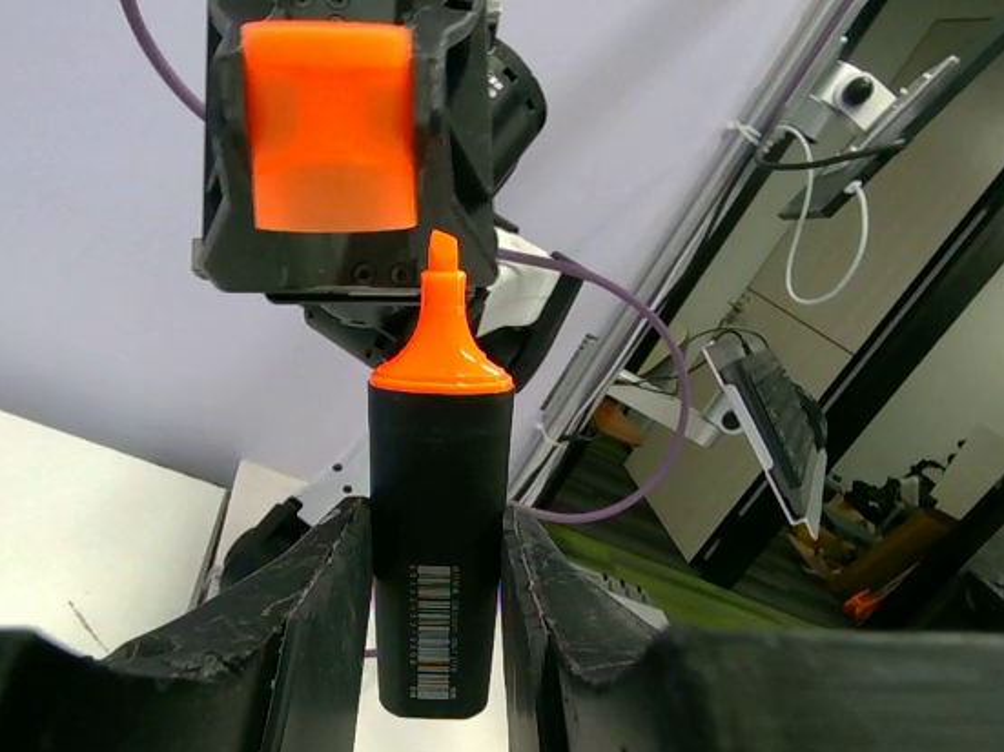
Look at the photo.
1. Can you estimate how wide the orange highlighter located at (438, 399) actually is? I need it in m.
0.026 meters
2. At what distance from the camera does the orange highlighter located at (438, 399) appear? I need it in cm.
12.8 centimeters
